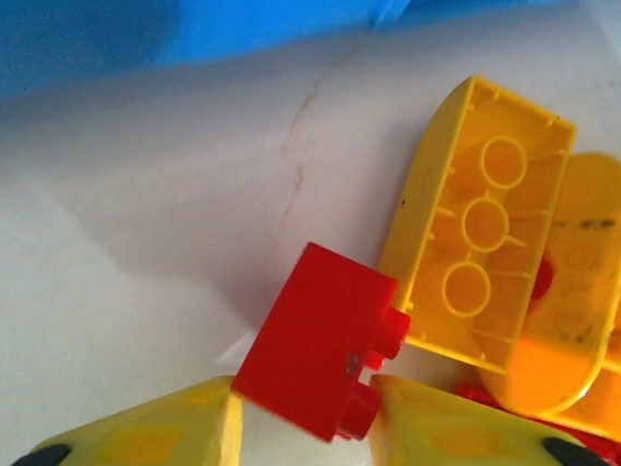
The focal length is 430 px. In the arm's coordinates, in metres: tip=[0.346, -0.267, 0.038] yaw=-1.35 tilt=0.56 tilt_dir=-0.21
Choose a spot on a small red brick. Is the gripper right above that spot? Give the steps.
Small red brick: pixel (319, 342)
Going straight down, the gripper lands at: (304, 397)
Error right in the image ≈ -0.001 m
Error up in the image ≈ 0.015 m
Image right, in the arm's axes = (cos(yaw), sin(yaw)) = (cos(-1.35), sin(-1.35)) = (0.219, -0.976)
Image up, in the arm's axes = (-sin(yaw), cos(yaw)) = (0.976, 0.219)
Move = error right · image right + error up · image up = -0.001 · (0.219, -0.976) + 0.015 · (0.976, 0.219) = (0.014, 0.004) m
Target = tip + move = (0.346, -0.267) + (0.014, 0.004) = (0.360, -0.263) m
Length of the move = √(0.014² + 0.004²) = 0.015 m
Lined up (within 0.02 m)? 0.015 < 0.02, so yes
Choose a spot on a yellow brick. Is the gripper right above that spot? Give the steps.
Yellow brick: pixel (484, 221)
Going straight down, the gripper lands at: (304, 397)
Error right in the image ≈ 0.042 m
Error up in the image ≈ 0.039 m
Image right, in the arm's axes = (cos(yaw), sin(yaw)) = (cos(-1.35), sin(-1.35)) = (0.219, -0.976)
Image up, in the arm's axes = (-sin(yaw), cos(yaw)) = (0.976, 0.219)
Move = error right · image right + error up · image up = 0.042 · (0.219, -0.976) + 0.039 · (0.976, 0.219) = (0.047, -0.032) m
Target = tip + move = (0.346, -0.267) + (0.047, -0.032) = (0.393, -0.299) m
Length of the move = √(0.047² + (-0.032)²) = 0.057 m
Lined up (within 0.02 m)? 0.057 ≥ 0.02, so no
